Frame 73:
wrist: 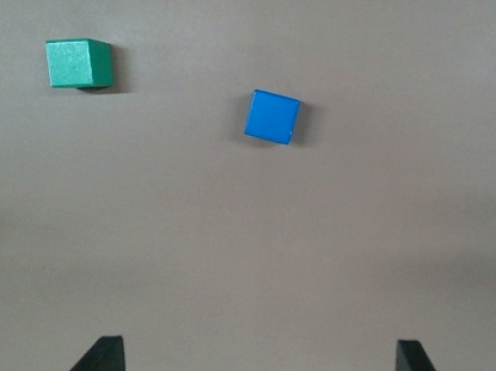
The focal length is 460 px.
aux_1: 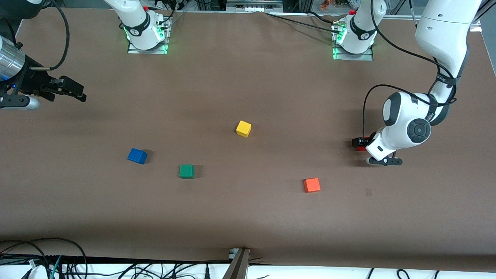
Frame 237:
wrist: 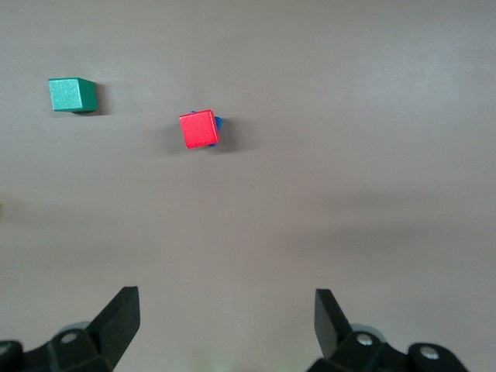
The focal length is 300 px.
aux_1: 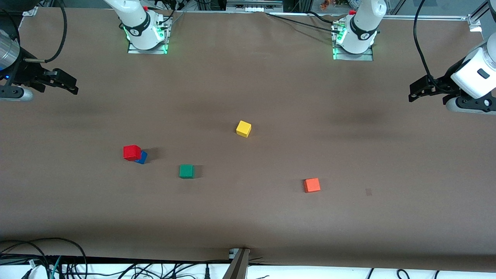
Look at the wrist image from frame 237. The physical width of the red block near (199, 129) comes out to 51 millimeters.
